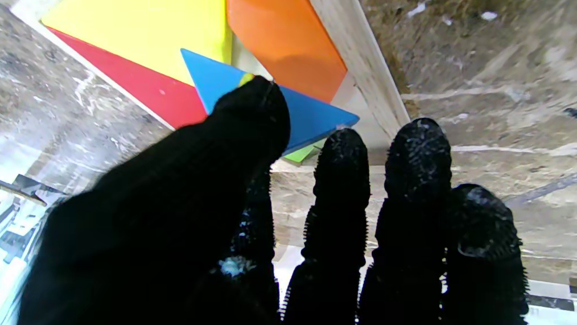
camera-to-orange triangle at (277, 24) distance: 11.1cm.
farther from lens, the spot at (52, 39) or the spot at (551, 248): The spot at (551, 248).
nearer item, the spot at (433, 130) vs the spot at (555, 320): The spot at (433, 130).
